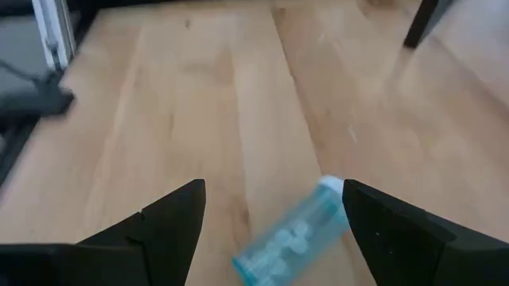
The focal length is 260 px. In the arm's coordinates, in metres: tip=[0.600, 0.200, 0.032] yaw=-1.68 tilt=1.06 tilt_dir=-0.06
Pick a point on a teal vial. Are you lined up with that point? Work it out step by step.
Teal vial: pixel (296, 237)
Going straight down, the gripper lands at: (278, 220)
Error right in the picture ~ 0.009 m
Error up in the picture ~ -0.009 m
Picture right, in the arm's axes = (cos(yaw), sin(yaw)) = (cos(-1.68), sin(-1.68)) = (-0.109, -0.994)
Picture up, in the arm's axes = (-sin(yaw), cos(yaw)) = (0.994, -0.109)
Move = error right * picture right + error up * picture up = 0.009 * (-0.109, -0.994) + (-0.009) * (0.994, -0.109) = (-0.010, -0.008) m
Goal = tip + move = (0.600, 0.200) + (-0.010, -0.008) = (0.590, 0.192) m
Distance to move = sqrt((-0.010)**2 + (-0.008)**2) = 0.013 m
Lined up (within 0.02 m)? 0.013 < 0.02, so yes
